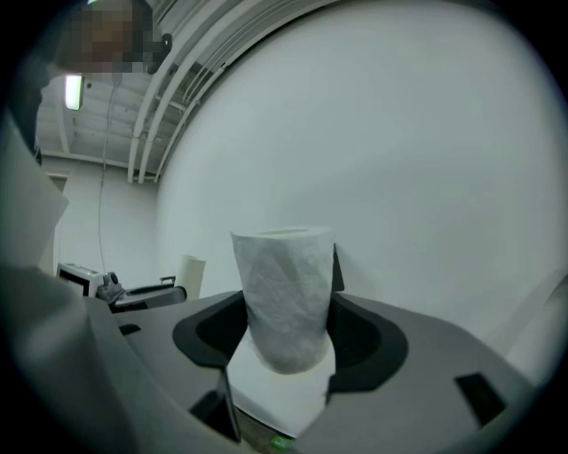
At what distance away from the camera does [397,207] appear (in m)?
0.178

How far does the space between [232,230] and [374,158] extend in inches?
15.89

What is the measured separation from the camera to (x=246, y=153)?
39.0 cm

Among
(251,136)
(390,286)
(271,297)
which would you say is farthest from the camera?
(251,136)

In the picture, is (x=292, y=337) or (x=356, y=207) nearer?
(x=292, y=337)

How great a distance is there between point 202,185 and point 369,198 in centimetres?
65.8

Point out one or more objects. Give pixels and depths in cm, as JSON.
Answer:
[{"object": "full white toilet paper roll", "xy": [285, 298], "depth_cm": 7.6}]

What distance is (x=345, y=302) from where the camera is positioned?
7.6cm

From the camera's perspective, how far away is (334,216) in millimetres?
237

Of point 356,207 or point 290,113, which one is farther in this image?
point 290,113

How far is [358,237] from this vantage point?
0.694 feet

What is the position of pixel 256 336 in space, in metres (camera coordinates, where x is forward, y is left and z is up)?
(0.094, 0.025, -0.095)

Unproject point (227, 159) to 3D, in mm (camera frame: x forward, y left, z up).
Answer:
(453, 217, 251)

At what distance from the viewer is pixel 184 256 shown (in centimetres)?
17.3

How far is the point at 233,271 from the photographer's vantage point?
1.292 feet

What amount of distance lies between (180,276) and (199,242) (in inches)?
17.81

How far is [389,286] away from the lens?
177 millimetres

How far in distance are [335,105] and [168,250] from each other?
1431mm
